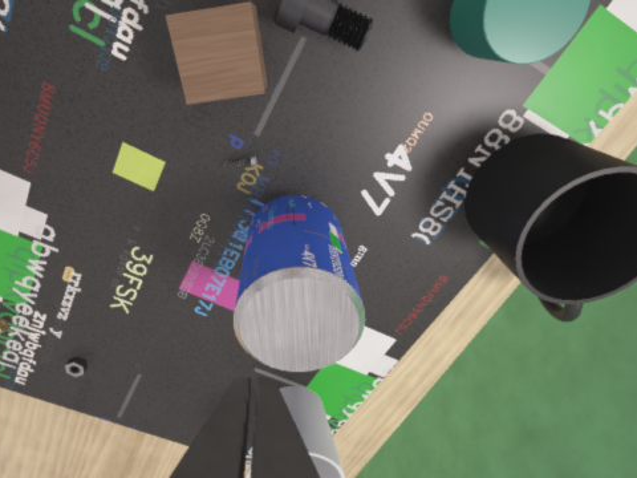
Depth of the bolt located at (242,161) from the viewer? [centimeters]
Close to 28 cm.

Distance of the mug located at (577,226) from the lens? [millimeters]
Looks like 316 mm.

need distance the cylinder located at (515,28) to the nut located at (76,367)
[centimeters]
43 cm or so.

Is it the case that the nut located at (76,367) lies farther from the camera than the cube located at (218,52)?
yes

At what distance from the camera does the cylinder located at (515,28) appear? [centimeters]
Close to 22 cm.

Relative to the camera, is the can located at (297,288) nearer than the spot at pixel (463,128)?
yes

